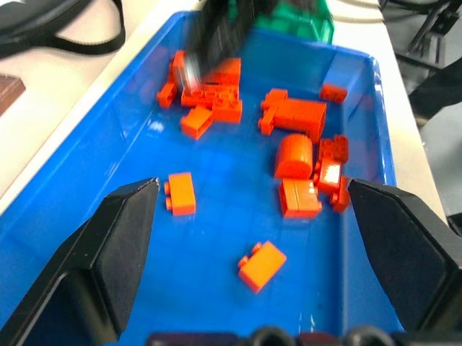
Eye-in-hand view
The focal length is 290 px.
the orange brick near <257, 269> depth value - 19.2cm.
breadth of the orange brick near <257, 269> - 1.9cm.
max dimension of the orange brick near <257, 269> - 3.2cm.
